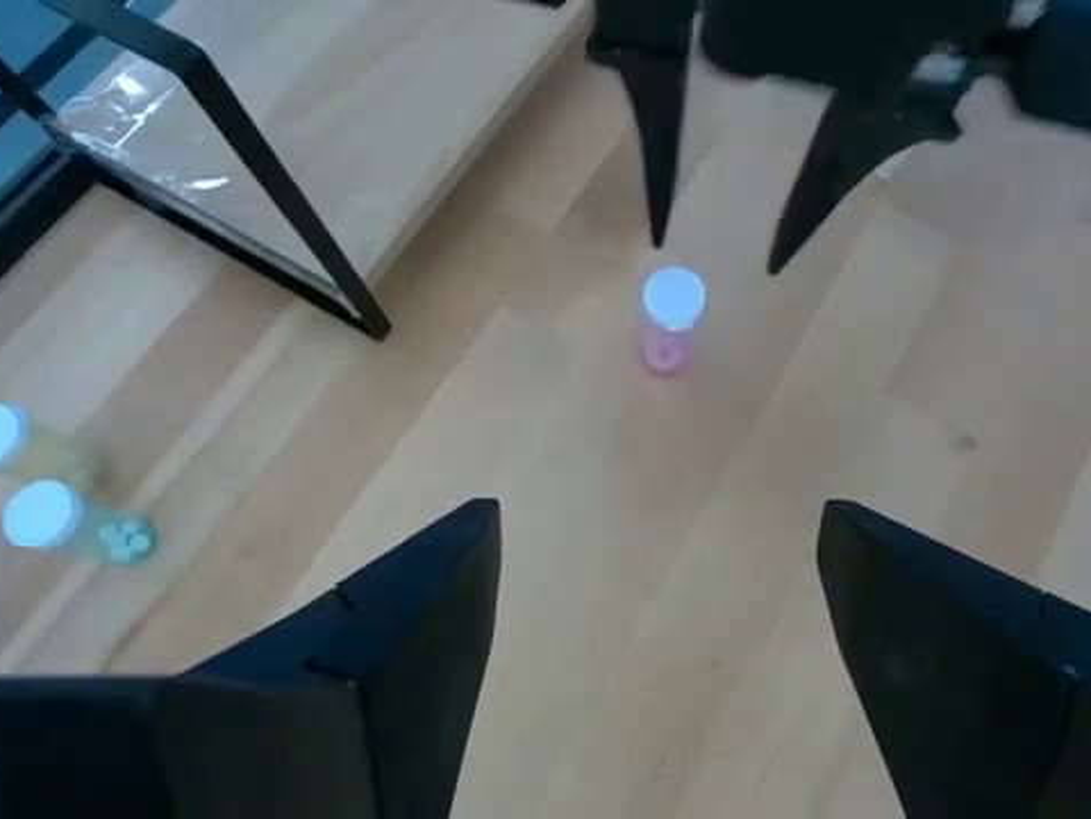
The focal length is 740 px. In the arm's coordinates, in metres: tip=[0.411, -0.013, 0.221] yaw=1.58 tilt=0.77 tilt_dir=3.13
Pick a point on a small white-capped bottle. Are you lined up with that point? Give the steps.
Small white-capped bottle: pixel (55, 519)
Where the gripper would land if lowered vertically: (606, 675)
Error right in the image ≈ -0.214 m
Error up in the image ≈ 0.050 m
Image right, in the arm's axes = (cos(yaw), sin(yaw)) = (cos(1.58), sin(1.58)) = (-0.009, 1.000)
Image up, in the arm's axes = (-sin(yaw), cos(yaw)) = (-1.000, -0.009)
Move = error right × image right + error up × image up = -0.214 × (-0.009, 1.000) + 0.050 × (-1.000, -0.009) = (-0.048, -0.214) m
New position = tip + move = (0.411, -0.013) + (-0.048, -0.214) = (0.363, -0.227) m
Distance to move = √((-0.048)² + (-0.214)²) = 0.219 m
Lined up (within 0.02 m)? 0.219 ≥ 0.02, so no
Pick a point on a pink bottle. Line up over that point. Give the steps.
Pink bottle: pixel (671, 285)
Where the gripper would land if lowered vertically: (606, 675)
Error right in the image ≈ 0.026 m
Error up in the image ≈ 0.149 m
Image right, in the arm's axes = (cos(yaw), sin(yaw)) = (cos(1.58), sin(1.58)) = (-0.009, 1.000)
Image up, in the arm's axes = (-sin(yaw), cos(yaw)) = (-1.000, -0.009)
Move = error right × image right + error up × image up = 0.026 × (-0.009, 1.000) + 0.149 × (-1.000, -0.009) = (-0.149, 0.025) m
New position = tip + move = (0.411, -0.013) + (-0.149, 0.025) = (0.262, 0.012) m
Distance to move = √((-0.149)² + 0.025²) = 0.151 m
Lined up before the move (within 0.02 m)? 0.151 ≥ 0.02, so no
